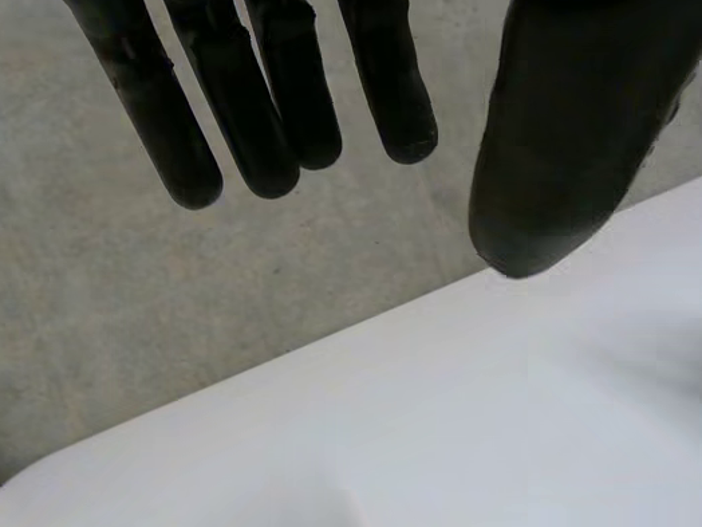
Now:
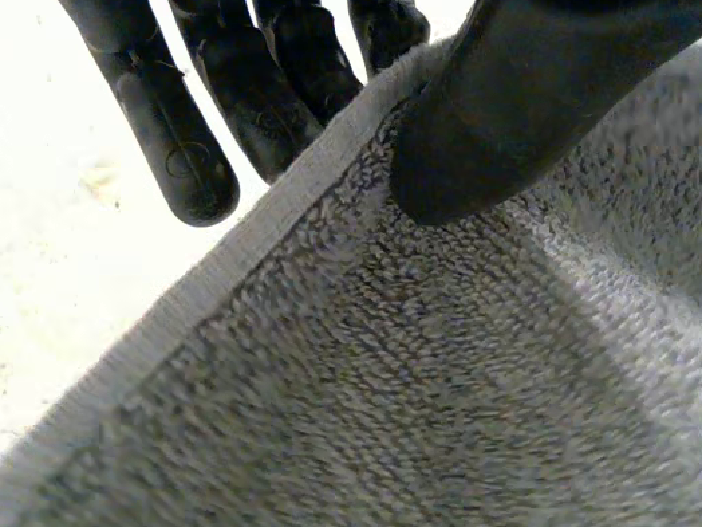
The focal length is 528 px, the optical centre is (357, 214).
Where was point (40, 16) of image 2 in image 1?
out of view
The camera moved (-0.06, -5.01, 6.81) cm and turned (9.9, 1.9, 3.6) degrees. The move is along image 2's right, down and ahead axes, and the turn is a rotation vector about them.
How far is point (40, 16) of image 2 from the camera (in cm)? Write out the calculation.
Same point in image 1: out of view, so can't triangulate
Depth ≈ 52.6 cm
